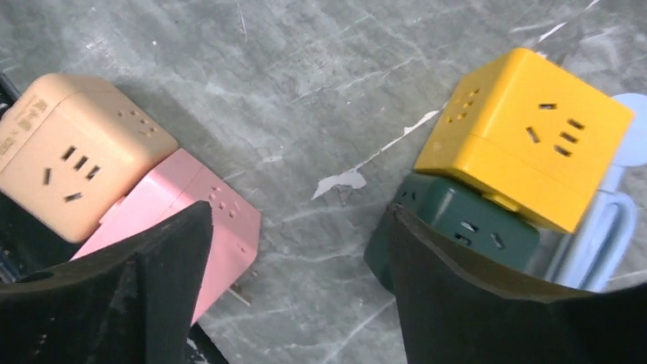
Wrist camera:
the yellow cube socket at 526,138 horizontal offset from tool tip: Right 0.094 m.
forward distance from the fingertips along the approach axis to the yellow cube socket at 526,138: 0.025 m.
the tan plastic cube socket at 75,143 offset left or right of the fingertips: Left 0.095 m.
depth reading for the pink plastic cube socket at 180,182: 0.165 m.
